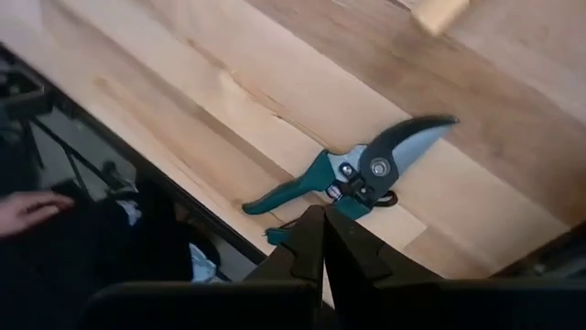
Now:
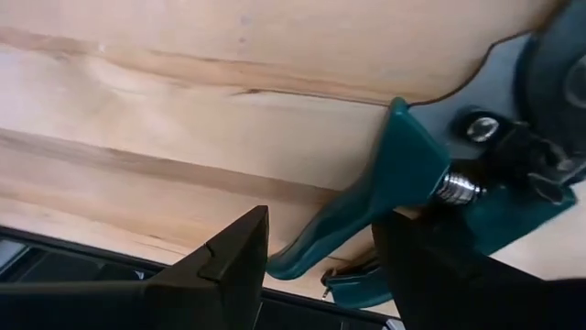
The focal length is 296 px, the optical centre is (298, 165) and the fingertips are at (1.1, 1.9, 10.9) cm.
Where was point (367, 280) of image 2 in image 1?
[287, 232]
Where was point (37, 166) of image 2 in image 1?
[156, 97]
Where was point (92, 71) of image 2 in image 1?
[220, 76]
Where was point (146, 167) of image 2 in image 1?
[209, 122]
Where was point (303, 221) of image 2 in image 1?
[271, 186]
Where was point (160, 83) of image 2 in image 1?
[244, 94]
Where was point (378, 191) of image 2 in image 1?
[305, 180]
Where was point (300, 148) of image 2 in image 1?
[287, 147]
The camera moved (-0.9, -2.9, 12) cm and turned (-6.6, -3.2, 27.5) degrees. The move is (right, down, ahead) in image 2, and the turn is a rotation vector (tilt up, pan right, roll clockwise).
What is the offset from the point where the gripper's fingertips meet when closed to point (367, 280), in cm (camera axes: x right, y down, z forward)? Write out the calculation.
In image 1: (287, 232)
Lens distortion: small
Without the rotation = (287, 232) rotated by (6.6, 3.2, -27.5) degrees = (327, 192)
Disparity in y = 192 − 280 = -88 px
Pixels from centre = 192 − 165 = 27 px
Depth = (focal length × move down − pixels from centre × move ahead) ÷ disparity = (296 × (-2.9) − 27 × 12) ÷ (-88) = (-858.4 − 324) ÷ (-88) = -1182.4 ÷ (-88) = 13.4 cm
Right of the camera = (x − centre x) × depth ÷ focal length = (367 − 298) × 13.4 ÷ 296 = 3.1 cm
Down from the camera = (y − centre y) × depth ÷ focal length = (280 − 165) × 13.4 ÷ 296 = 5.2 cm
Offset = (right, down, depth) − fingertips = (3.1, 5.2, 13.4) − (1.1, 1.9, 10.9) = (2.0, 3.3, 2.5) cm
Is that point where the fingertips would close? no
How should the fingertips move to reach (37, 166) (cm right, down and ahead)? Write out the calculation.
In image 1: (156, 97)
Lens distortion: small
Without the rotation = (156, 97) rotated by (6.6, 3.2, -27.5) degrees = (150, 134)
Disparity in x = 150 − 37 = 113 px
Pixels from centre = 150 − 298 = -148 px
Depth = (focal length × move right − pixels from centre × move ahead) ÷ disparity = (296 × (-0.9) − (-148) × 12) ÷ 113 = (-266.4 − (-1776)) ÷ 113 = 1509.6 ÷ 113 = 13.4 cm
Right of the camera ≈ -12.0 cm
Down from the camera ≈ 0.0 cm
Offset = (right, down, depth) − fingertips = (-12.0, 0.0, 13.4) − (1.1, 1.9, 10.9) = (-13.1, -1.9, 2.5) cm
Is that point where the fingertips would close? no
